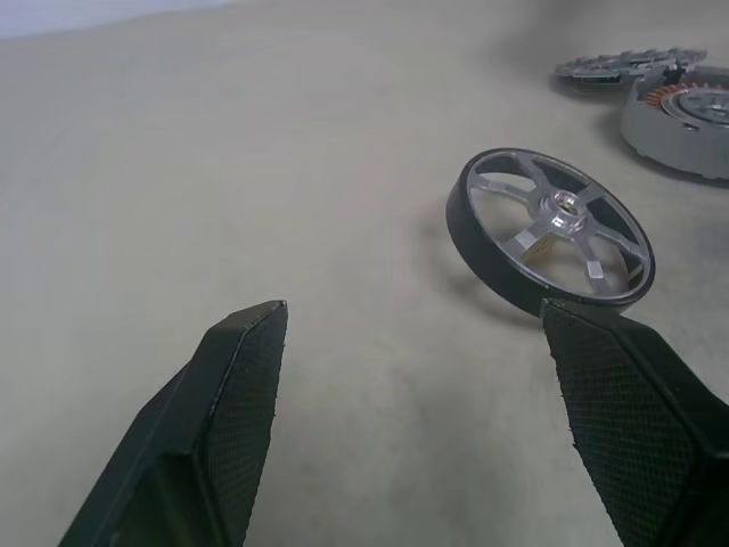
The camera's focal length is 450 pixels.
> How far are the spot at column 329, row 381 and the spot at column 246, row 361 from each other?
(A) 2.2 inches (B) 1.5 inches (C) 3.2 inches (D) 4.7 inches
A
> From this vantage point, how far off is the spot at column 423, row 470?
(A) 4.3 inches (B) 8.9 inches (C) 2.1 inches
A
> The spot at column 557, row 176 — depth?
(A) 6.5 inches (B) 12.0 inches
A
